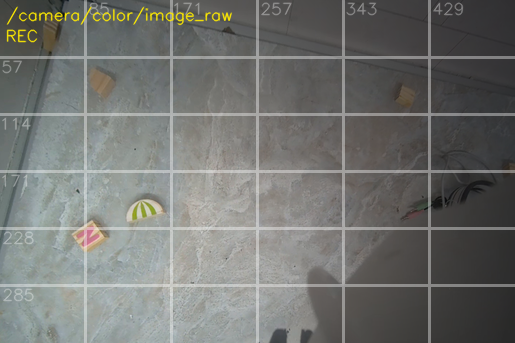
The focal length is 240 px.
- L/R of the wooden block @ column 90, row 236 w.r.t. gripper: Left
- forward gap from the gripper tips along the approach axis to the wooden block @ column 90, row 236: 8.8 inches
